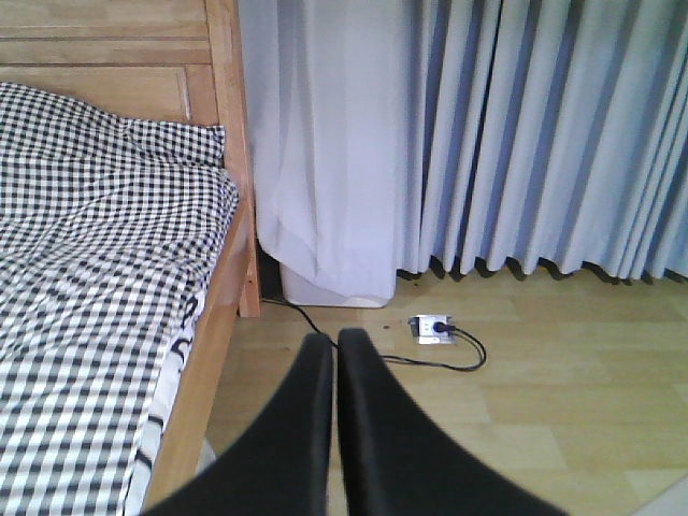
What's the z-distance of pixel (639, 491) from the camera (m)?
1.129 meters
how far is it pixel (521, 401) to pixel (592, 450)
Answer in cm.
18.4 centimeters
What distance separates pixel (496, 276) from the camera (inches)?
71.4 inches
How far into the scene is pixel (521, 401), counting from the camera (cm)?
134.1 centimeters
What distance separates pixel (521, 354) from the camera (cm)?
148.8 centimeters
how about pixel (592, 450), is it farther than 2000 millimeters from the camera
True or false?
false
